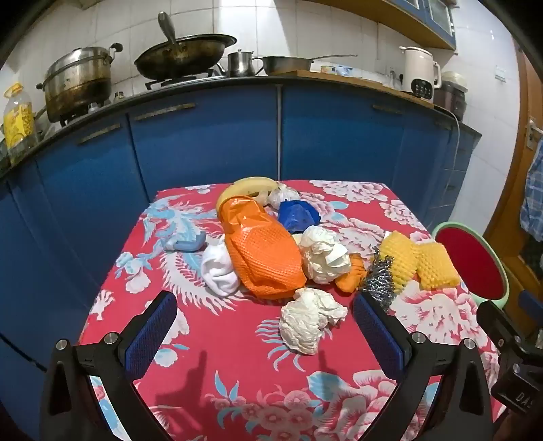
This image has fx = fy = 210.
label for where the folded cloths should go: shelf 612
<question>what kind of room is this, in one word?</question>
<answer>kitchen</answer>
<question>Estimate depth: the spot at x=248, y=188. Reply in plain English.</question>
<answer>Estimated at 395 mm.</answer>
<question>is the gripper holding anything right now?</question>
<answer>no, its jaws are open and not holding anything.</answer>
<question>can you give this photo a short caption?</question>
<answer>crumpled cloths in assorted colours lie on a red floral tablecloth in a kitchen, with a robot's grippers in front.</answer>
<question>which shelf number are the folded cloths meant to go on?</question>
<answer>shelf 612</answer>
